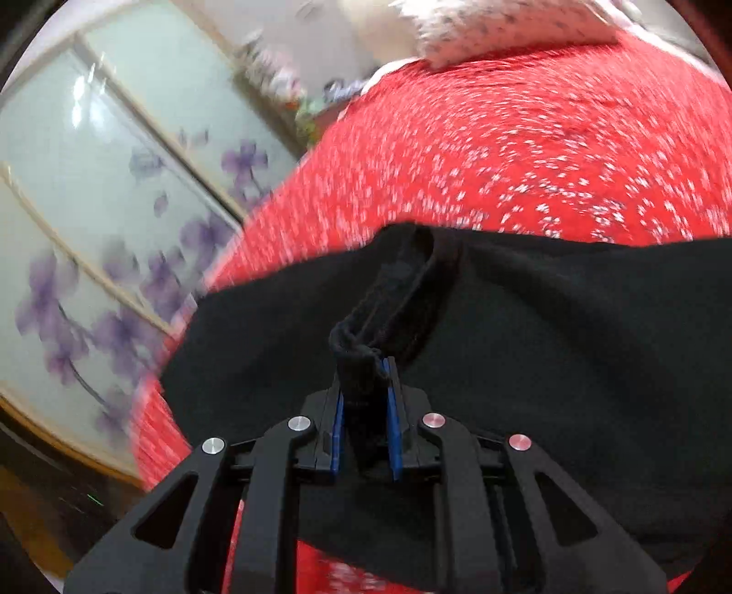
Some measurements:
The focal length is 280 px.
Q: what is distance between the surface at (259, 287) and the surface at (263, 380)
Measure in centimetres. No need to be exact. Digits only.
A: 13
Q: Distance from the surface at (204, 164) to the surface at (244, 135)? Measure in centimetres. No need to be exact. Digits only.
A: 36
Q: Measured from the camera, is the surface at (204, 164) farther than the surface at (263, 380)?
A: yes
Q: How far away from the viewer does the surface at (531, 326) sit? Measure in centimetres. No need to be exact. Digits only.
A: 14
